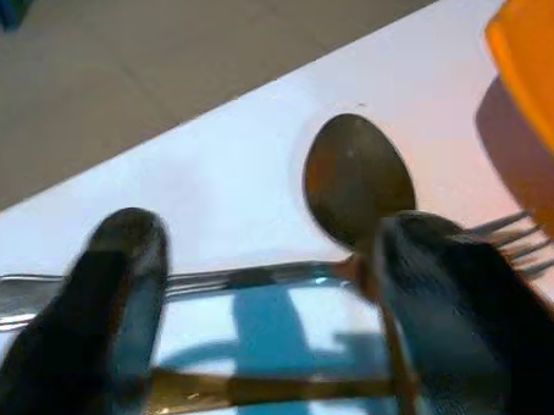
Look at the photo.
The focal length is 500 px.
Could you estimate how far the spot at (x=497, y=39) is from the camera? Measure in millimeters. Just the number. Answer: 160
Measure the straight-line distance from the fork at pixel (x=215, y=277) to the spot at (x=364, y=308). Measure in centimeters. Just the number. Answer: 4.9
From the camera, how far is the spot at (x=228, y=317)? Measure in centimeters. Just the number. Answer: 15.8
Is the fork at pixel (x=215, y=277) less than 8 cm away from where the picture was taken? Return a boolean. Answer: false
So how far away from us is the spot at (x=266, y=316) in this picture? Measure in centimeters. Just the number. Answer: 15.9
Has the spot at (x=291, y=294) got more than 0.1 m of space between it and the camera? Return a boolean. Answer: true
